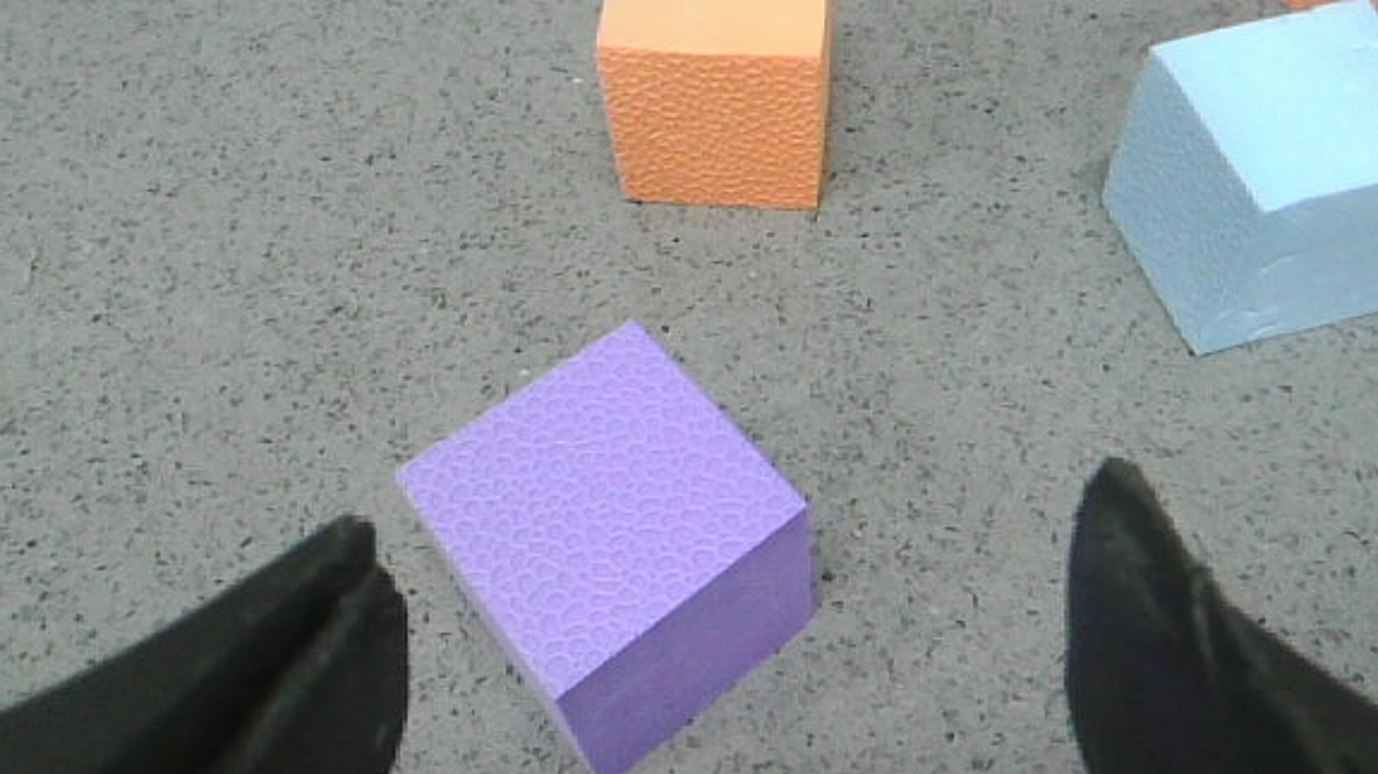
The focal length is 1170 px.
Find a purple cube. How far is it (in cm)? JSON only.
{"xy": [624, 540], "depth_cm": 22.5}
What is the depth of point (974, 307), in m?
0.328
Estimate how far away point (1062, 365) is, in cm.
31.6
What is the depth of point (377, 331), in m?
0.329
